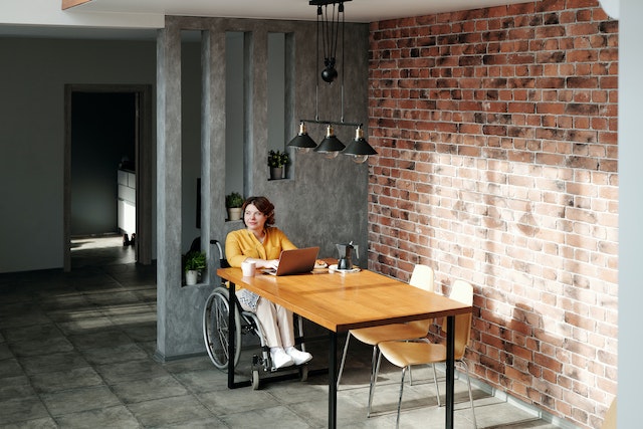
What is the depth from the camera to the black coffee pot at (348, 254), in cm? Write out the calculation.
Edge pixels: (347, 243), (347, 270)
Physical size across the line of sight ≈ 18.5 cm
Size in pixels = 270 - 243 = 27 px
Focal length ≈ 880 px
Distance = focal length · physical size / size in pixels = 880 · 18.5 / 27 = 603.0 cm
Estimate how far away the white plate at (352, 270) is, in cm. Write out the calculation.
Edge pixels: (328, 268), (360, 270)
Physical size across the line of sight ≈ 21.8 cm
Size in pixels = √((360 - 328)² + (270 - 268)²) = 32 px
Distance = focal length · physical size / size in pixels = 880 · 21.8 / 32 = 599.5 cm
